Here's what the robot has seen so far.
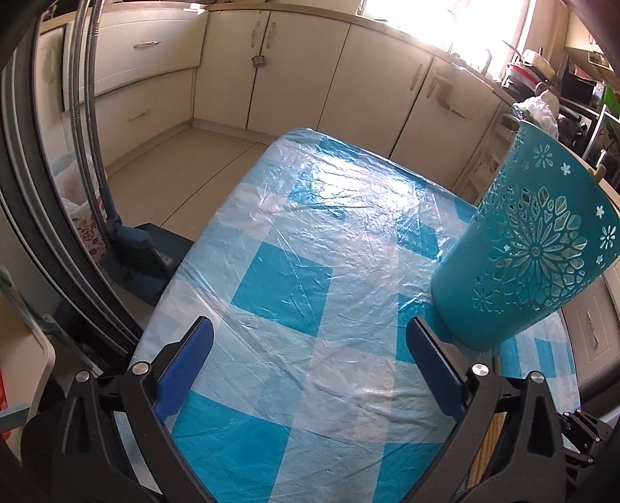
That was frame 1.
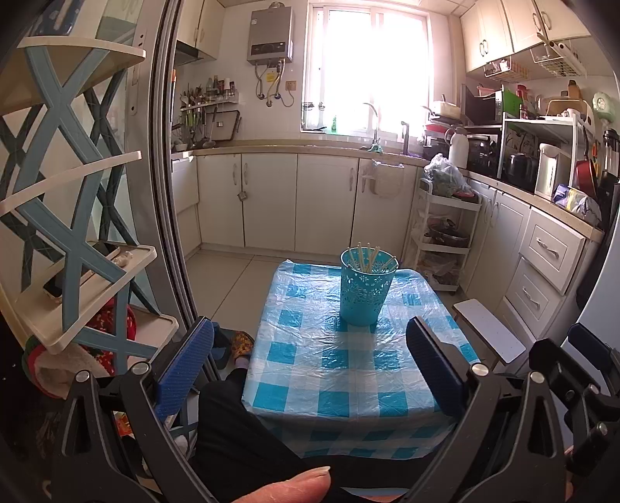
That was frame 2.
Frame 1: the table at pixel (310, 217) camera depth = 20cm
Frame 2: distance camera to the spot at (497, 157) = 106cm
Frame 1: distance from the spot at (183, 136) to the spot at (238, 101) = 37cm
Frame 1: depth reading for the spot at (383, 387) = 12cm
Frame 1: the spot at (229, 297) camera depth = 14cm
